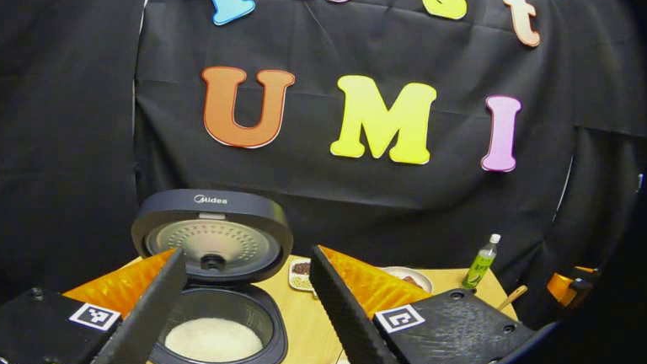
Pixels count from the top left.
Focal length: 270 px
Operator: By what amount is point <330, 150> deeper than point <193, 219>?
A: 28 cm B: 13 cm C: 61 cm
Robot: C
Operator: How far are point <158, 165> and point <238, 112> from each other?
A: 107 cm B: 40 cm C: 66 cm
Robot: B
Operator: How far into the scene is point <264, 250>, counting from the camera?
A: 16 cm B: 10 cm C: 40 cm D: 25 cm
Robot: C
